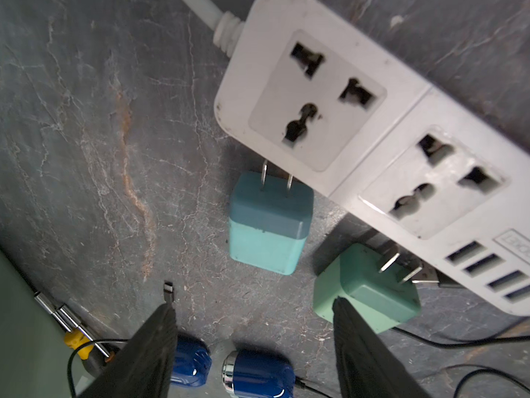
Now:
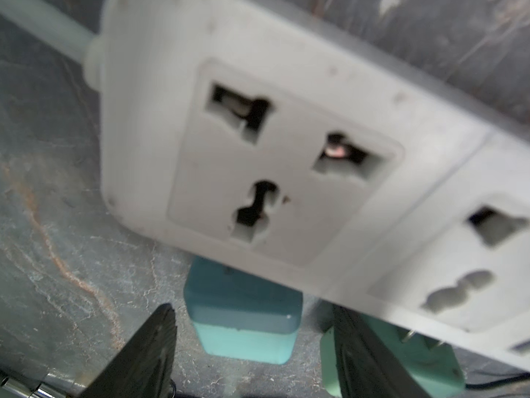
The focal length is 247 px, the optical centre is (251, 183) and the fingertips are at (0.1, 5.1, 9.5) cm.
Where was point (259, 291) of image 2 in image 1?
[283, 203]
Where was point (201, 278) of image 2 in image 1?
[243, 192]
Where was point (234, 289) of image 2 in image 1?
[265, 200]
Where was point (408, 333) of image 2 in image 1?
[384, 265]
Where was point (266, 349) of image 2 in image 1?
[279, 255]
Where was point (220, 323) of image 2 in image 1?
[251, 223]
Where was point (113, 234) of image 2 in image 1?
[178, 159]
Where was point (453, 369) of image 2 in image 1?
[413, 298]
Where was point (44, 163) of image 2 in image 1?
[148, 95]
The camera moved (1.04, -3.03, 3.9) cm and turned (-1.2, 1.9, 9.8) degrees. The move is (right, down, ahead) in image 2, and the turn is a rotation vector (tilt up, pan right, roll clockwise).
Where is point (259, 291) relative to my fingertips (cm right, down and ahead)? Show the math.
Match in image 1: (283, 203)
Lens distortion: small
With the camera's turn undone = (283, 203) rotated by (1.2, -1.9, -9.8) degrees = (277, 193)
Disparity in y = 193 - 291 = -98 px
Pixels from centre = 193 - 183 = 10 px
Depth = (focal length * move down - pixels from centre * move ahead) / disparity = (247 * (-3.03) - 10 * 3.9) / (-98) = (-748.41 - 39) / (-98) = -787.41 / (-98) = 8.0 cm
Right of the camera ≈ 0.3 cm
Down from the camera ≈ 3.2 cm
Offset = (right, down, depth) - fingertips = (0.3, 3.2, 8.0) - (0.1, 5.1, 9.5) = (0.2, -1.9, -1.5) cm
Would closing now pinch that exact spot? no
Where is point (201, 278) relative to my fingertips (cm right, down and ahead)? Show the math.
Match in image 1: (243, 192)
Lens distortion: small
With the camera's turn undone = (243, 192) rotated by (1.2, -1.9, -9.8) degrees = (236, 189)
Disparity in y = 189 - 278 = -89 px
Pixels from centre = 189 - 183 = 6 px
Depth = (focal length * move down - pixels from centre * move ahead) / disparity = (247 * (-3.03) - 6 * 3.9) / (-89) = (-748.41 - 23.4) / (-89) = -771.81 / (-89) = 8.7 cm
Right of the camera ≈ -1.7 cm
Down from the camera ≈ 3.1 cm
Offset = (right, down, depth) - fingertips = (-1.7, 3.1, 8.7) - (0.1, 5.1, 9.5) = (-1.8, -2.0, -0.8) cm
Would closing now pinch that exact spot? no
